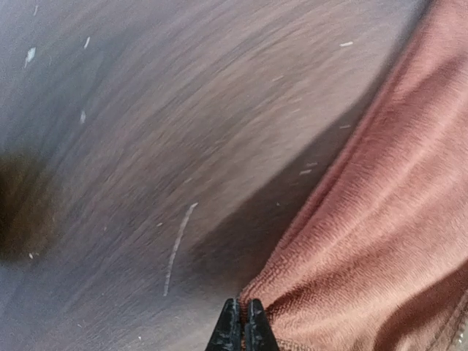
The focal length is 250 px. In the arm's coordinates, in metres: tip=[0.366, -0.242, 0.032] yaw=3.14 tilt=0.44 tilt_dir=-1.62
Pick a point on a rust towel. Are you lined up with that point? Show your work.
Rust towel: pixel (366, 272)
Going straight down, the gripper lands at: (241, 285)
Offset right in the image ≈ 0.065 m
Offset up in the image ≈ 0.007 m
Image right, in the arm's axes = (cos(yaw), sin(yaw)) = (cos(3.14), sin(3.14)) = (-1.000, 0.002)
Image up, in the arm's axes = (-sin(yaw), cos(yaw)) = (-0.002, -1.000)
Move = offset right × image right + offset up × image up = 0.065 × (-1.000, 0.002) + 0.007 × (-0.002, -1.000) = (-0.065, -0.007) m
Goal = tip + move = (0.366, -0.242) + (-0.065, -0.007) = (0.301, -0.249) m
Length of the move = √((-0.065)² + (-0.007)²) = 0.065 m
Lined up (within 0.02 m)? 0.065 ≥ 0.02, so no
